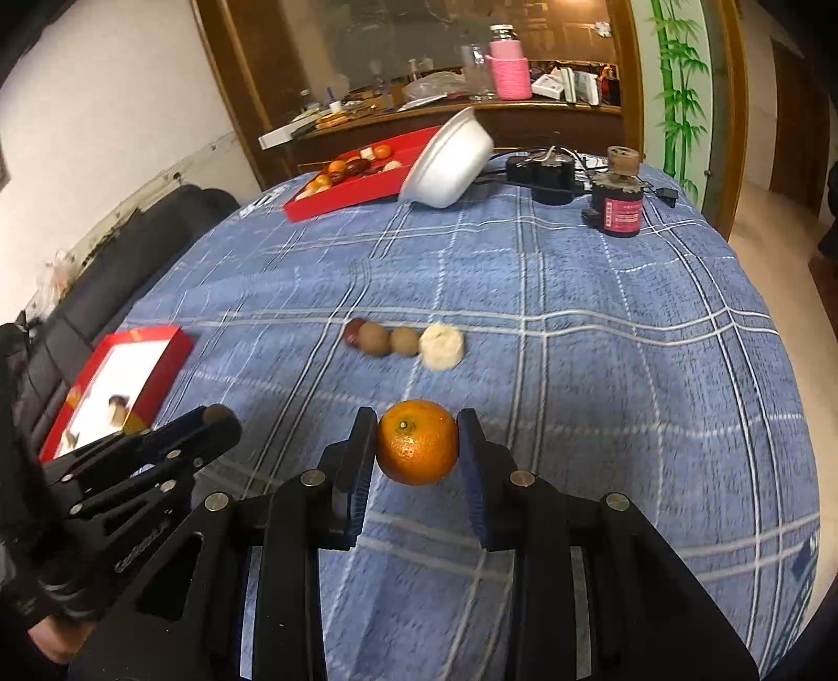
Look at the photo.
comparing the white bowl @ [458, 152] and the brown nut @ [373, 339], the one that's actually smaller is the brown nut.
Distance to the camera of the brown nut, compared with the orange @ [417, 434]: farther.
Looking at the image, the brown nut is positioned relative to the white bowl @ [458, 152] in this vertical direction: down.
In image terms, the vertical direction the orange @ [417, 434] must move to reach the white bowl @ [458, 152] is up.
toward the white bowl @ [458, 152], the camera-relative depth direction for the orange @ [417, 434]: farther
